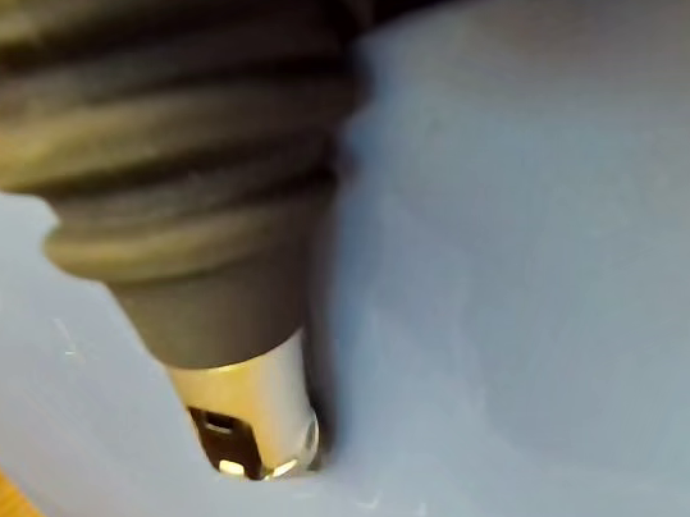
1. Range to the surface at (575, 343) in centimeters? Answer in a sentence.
From the look of it, the surface at (575, 343) is 10cm from the camera.
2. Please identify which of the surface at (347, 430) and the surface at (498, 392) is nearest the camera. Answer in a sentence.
Of the surface at (347, 430) and the surface at (498, 392), the shallower in depth is the surface at (498, 392).
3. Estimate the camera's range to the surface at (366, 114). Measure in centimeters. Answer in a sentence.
The surface at (366, 114) has a depth from the camera of 9cm.
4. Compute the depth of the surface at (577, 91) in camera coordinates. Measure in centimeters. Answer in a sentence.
The estimated depth of the surface at (577, 91) from the camera is 8cm.
